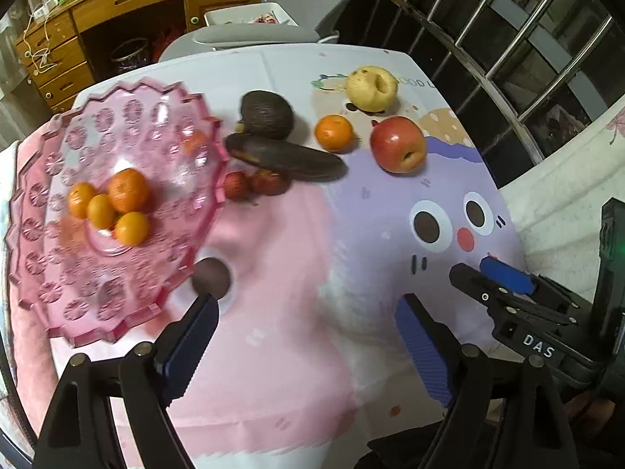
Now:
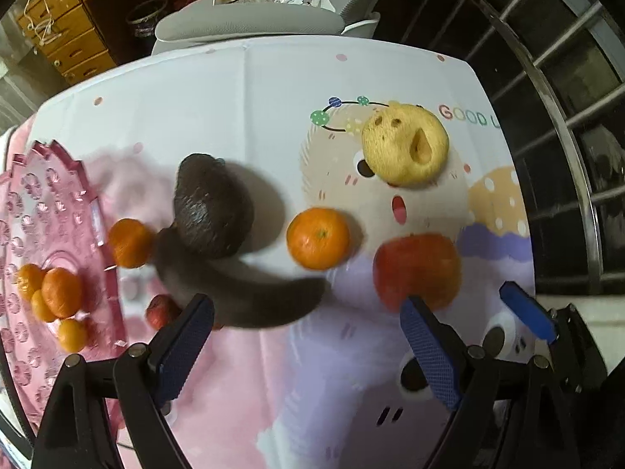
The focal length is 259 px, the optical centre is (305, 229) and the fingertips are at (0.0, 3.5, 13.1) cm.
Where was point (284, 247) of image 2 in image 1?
[313, 141]
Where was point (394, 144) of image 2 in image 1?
[365, 81]
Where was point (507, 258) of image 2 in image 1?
[462, 158]
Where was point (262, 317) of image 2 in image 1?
[310, 168]
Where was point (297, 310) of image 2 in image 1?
[330, 167]
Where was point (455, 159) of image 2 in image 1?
[405, 103]
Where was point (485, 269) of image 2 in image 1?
[447, 162]
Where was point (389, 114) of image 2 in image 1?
[359, 69]
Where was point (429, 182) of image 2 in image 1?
[392, 113]
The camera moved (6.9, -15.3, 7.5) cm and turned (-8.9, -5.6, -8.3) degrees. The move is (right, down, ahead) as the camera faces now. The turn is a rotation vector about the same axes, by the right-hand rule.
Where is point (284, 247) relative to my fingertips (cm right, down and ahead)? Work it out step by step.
Same point in image 1: (313, 141)
Lens distortion: small
Corrected for the turn = (313, 141) rotated by (8.9, 5.6, 8.3) degrees = (357, 96)
Shift in y = 96 - 247 = -151 px
Pixels from centre = 96 - 229 = -133 px
Depth = (focal length * move down - pixels from centre * move ahead) / shift = (259 * (-15.3) - (-133) * 7.5) / (-151) = (-3962.7 - (-997.5)) / (-151) = -2965.2 / (-151) = 19.6 cm
Right of the camera = (x - centre x) * depth / focal length = (284 - 305) * 19.6 / 259 = -1.6 cm
Down from the camera = (y - centre y) * depth / focal length = (247 - 229) * 19.6 / 259 = 1.4 cm
Offset = (right, down, depth) - fingertips = (-1.6, 1.4, 19.6) - (0.0, 3.5, 13.1) = (-1.6, -2.1, 6.5) cm
Between the fingers? no
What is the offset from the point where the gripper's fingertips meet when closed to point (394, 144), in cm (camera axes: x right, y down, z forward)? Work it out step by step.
Same point in image 1: (365, 81)
Lens distortion: too large to triangulate
Depth by eye ~ 16.7 cm
Right of the camera ~ 6.3 cm
Down from the camera ~ -6.0 cm
Offset = (right, down, depth) - fingertips = (6.3, -6.0, 16.7) - (0.0, 3.5, 13.1) = (6.3, -9.5, 3.6) cm
Between the fingers? no
